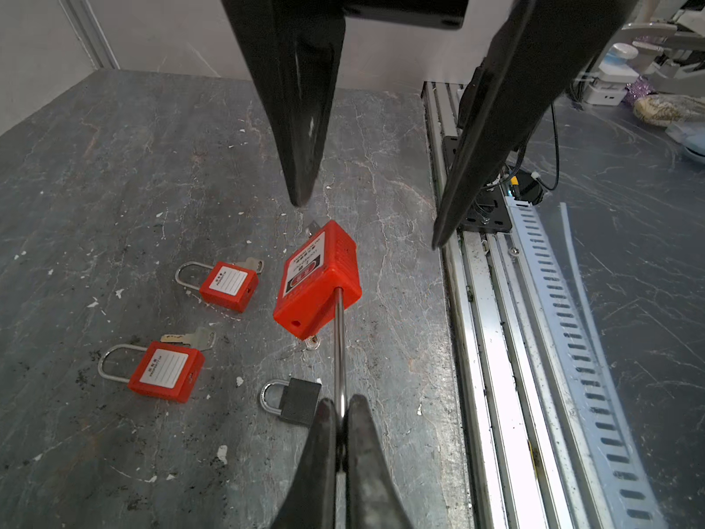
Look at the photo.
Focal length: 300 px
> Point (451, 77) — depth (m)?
0.634m.
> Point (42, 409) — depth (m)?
0.247m.
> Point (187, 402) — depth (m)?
0.257m.
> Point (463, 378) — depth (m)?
0.284m.
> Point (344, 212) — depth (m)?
0.399m.
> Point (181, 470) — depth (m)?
0.230m.
